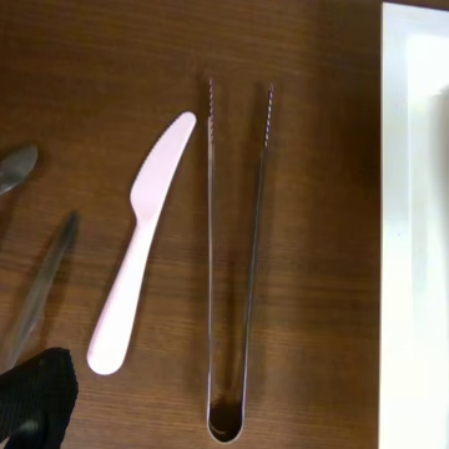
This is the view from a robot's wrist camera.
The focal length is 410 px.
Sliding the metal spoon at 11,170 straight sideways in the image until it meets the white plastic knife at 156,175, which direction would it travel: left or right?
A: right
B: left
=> A
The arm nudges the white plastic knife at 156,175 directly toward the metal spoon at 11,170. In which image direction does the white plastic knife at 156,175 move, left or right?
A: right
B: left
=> B
